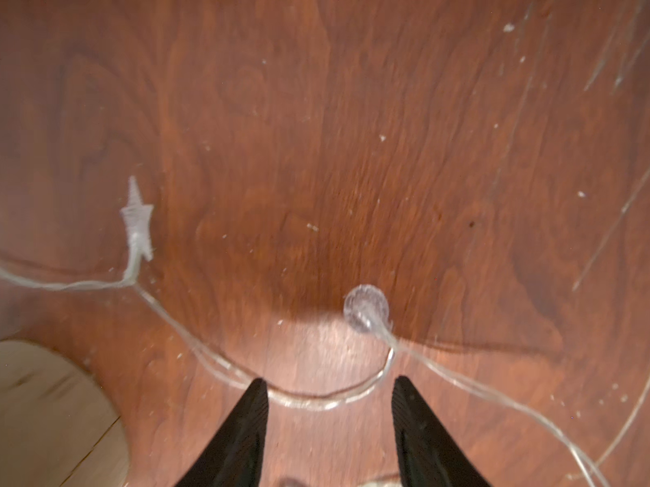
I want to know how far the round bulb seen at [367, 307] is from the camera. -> 0.107 m
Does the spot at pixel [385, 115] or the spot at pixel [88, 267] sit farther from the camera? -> the spot at pixel [88, 267]
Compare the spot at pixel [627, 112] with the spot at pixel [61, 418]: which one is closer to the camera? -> the spot at pixel [627, 112]
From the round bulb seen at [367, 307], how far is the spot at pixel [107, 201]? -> 0.113 m
